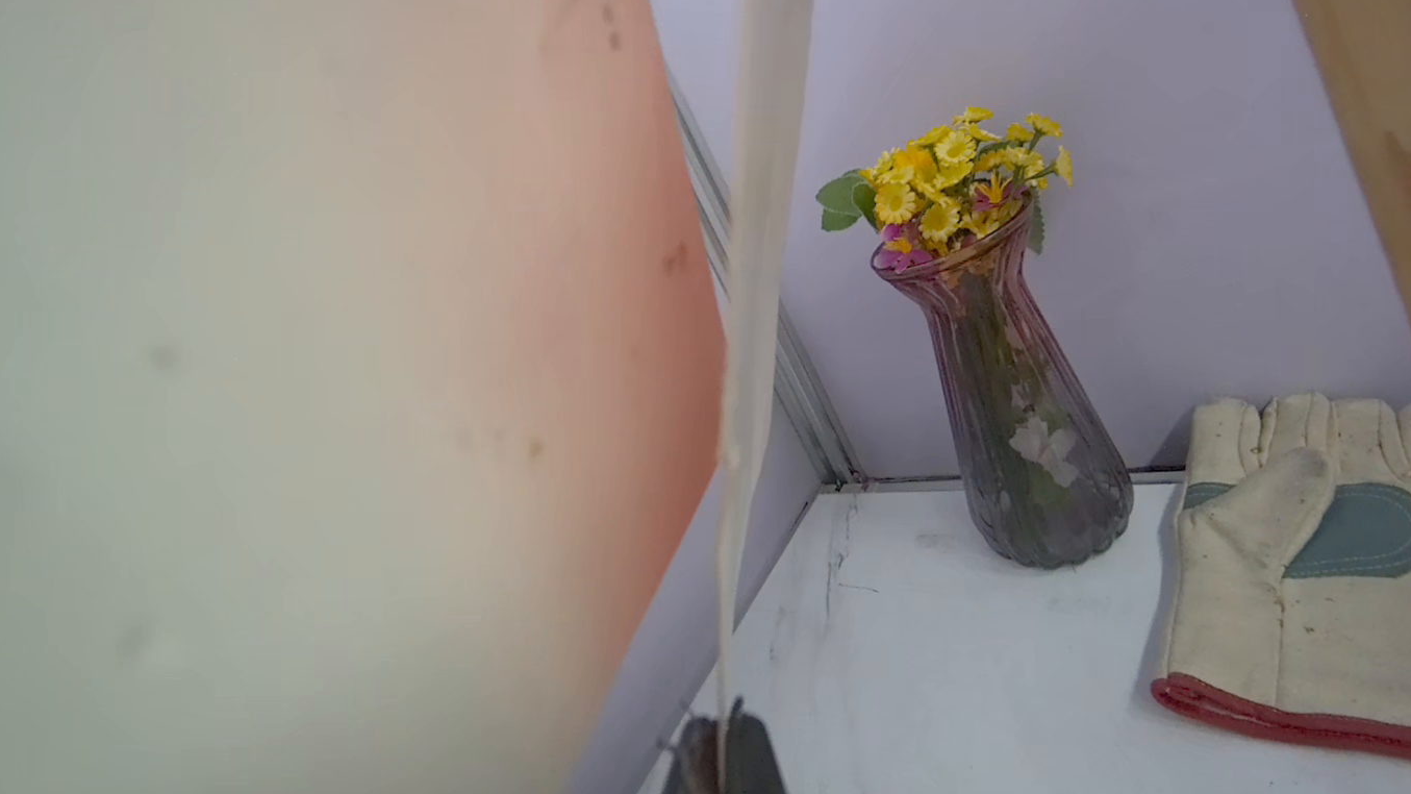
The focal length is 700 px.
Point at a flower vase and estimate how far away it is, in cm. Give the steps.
Position in the image: (1035, 450)
Endpoints: (957, 250), (1072, 562)
Size in pixels = √((1072 - 957)² + (562 - 250)²) = 333 px
True size ≈ 20.7 cm
Distance from the camera = focal length · true size / size in pixels = 700 · 20.7 / 333 = 43.5 cm
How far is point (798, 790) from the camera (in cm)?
41.0
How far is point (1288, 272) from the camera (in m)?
0.430
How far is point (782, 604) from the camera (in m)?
0.553
